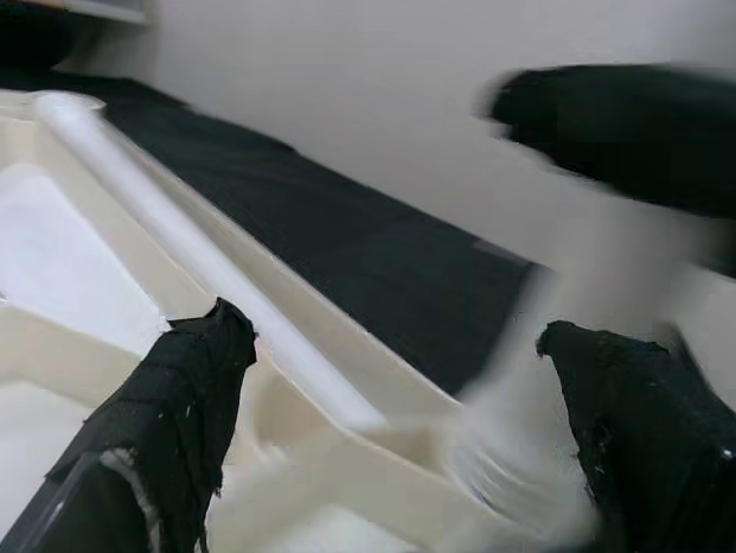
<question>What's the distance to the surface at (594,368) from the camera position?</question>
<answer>Approximately 0.09 m.</answer>
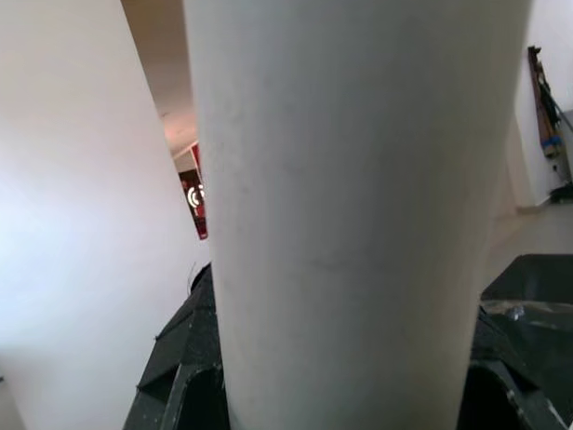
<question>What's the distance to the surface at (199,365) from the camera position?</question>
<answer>Approximately 0.06 m.</answer>
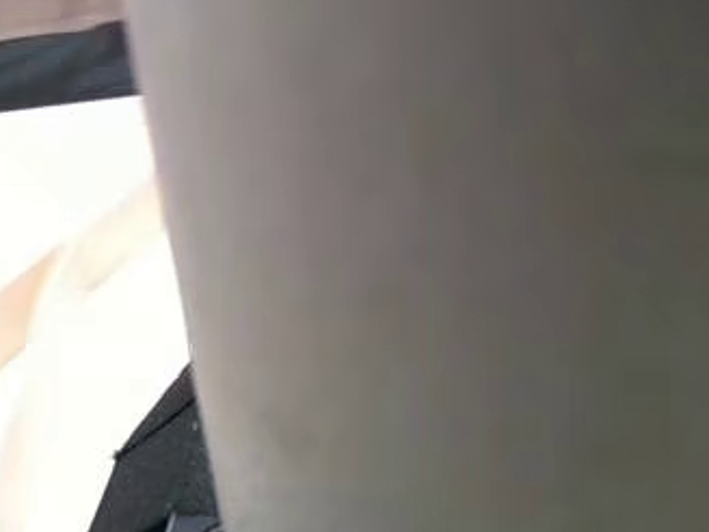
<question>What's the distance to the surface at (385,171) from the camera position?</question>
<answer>Approximately 0.04 m.</answer>
